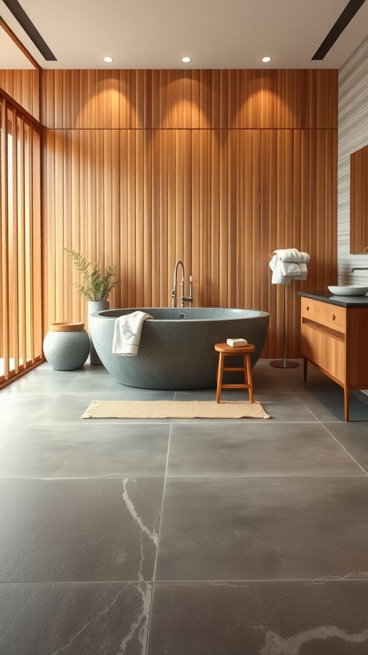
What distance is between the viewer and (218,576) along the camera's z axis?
1782 millimetres

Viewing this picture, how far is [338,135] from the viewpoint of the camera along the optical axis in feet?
19.2

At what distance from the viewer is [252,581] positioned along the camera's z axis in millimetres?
1751

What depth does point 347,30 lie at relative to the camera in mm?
4793

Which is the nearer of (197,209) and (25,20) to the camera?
(25,20)

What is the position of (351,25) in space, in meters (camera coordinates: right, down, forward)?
(1.33, -2.41, 4.68)

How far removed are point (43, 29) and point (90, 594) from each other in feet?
15.2

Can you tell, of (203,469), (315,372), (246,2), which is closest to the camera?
(203,469)

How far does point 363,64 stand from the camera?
502 centimetres

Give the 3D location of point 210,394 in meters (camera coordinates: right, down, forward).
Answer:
(0.20, 0.51, 4.46)

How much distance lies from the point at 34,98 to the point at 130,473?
14.6ft

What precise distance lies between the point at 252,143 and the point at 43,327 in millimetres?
2820

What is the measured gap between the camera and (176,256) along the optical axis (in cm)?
598

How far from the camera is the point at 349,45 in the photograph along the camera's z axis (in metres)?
5.15

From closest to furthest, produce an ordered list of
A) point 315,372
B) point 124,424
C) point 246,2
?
point 124,424 → point 246,2 → point 315,372

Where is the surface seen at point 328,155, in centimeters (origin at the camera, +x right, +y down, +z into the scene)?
(145, -173, 589)

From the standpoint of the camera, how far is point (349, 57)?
214 inches

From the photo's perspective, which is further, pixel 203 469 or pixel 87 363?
pixel 87 363

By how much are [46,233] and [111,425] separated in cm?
302

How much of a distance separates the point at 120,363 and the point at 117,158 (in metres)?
2.40

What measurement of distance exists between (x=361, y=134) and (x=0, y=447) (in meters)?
3.95

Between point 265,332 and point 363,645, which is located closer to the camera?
point 363,645

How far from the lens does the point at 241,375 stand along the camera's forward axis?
184 inches
